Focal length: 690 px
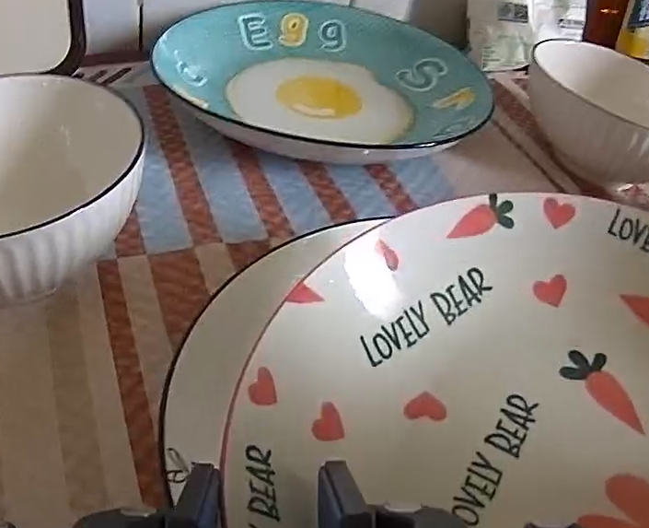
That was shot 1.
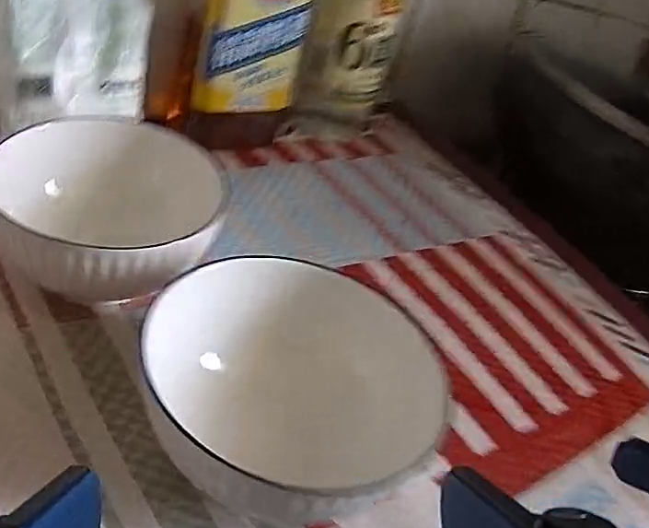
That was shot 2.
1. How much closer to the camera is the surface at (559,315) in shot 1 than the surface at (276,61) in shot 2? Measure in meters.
0.240 m
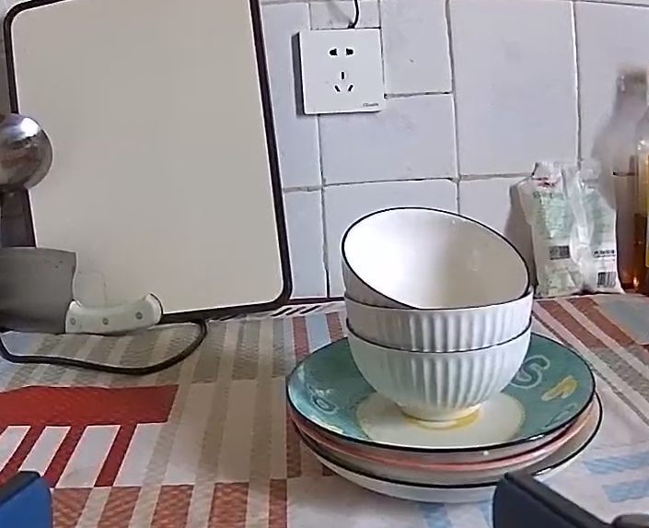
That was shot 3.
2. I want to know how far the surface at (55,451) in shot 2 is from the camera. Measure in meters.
0.254 m
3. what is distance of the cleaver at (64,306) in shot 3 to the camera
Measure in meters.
0.689 m
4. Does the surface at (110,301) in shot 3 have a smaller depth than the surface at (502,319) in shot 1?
no
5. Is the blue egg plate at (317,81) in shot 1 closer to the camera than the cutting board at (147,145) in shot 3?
yes
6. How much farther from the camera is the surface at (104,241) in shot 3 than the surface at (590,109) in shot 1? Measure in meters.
0.352 m
